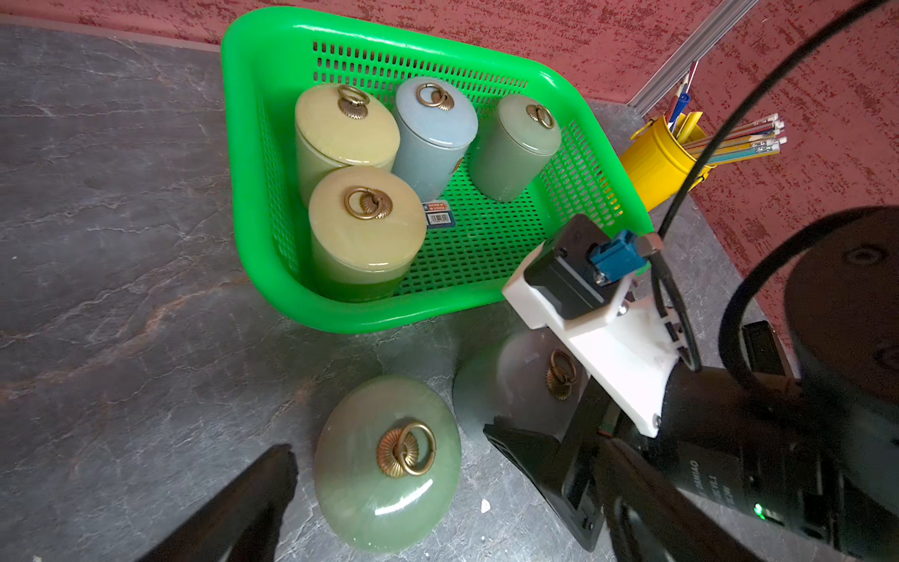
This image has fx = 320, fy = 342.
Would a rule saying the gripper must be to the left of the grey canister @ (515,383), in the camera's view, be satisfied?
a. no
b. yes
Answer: b. yes
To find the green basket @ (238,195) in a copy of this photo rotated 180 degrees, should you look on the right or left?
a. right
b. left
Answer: a. right
